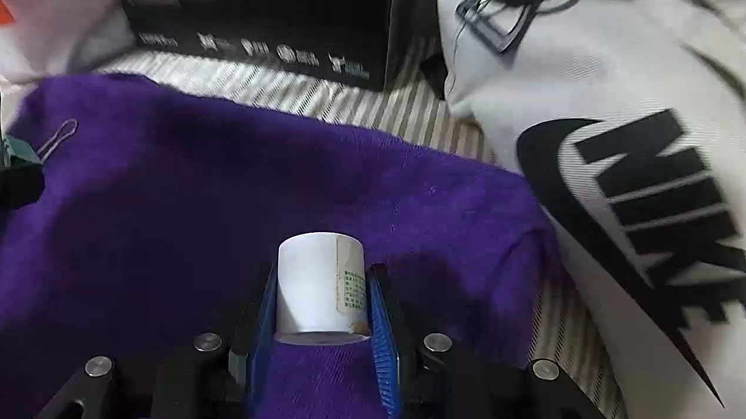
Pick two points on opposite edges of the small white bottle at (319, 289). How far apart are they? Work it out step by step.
Physical size ≈ 2.7 cm
Endpoints: (277, 289), (366, 289)
Size in pixels = 366 - 277 = 89 px
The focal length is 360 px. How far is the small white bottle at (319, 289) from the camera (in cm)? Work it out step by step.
Distance = focal length × physical size / size in pixels = 360 × 2.7 / 89 = 10.9 cm
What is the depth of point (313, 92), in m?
0.228
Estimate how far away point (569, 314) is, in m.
0.142
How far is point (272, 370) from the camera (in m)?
0.137
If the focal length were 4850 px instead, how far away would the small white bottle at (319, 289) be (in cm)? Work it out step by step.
Distance = focal length × physical size / size in pixels = 4850 × 2.7 / 89 = 147.1 cm
